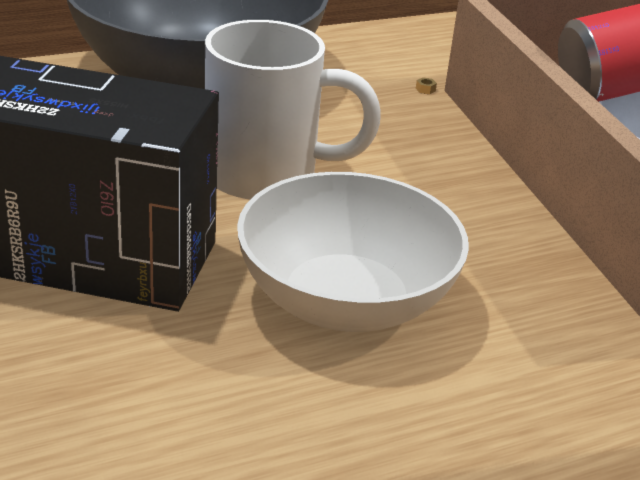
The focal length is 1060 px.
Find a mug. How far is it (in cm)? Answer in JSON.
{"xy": [275, 104], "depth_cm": 59.3}
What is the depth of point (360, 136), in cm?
62.6
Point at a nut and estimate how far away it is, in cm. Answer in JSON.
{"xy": [426, 85], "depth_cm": 75.8}
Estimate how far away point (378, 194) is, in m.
0.582
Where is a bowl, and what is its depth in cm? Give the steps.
Location: (351, 249)
Edge pixels: (241, 252), (467, 252)
Apparent size = 467 - 241 = 226 px
Physical size ≈ 11.2 cm
Distance from the camera = focal length * physical size / apparent size = 1060 * 11.2 / 226 = 52.5 cm
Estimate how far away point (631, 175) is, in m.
0.554
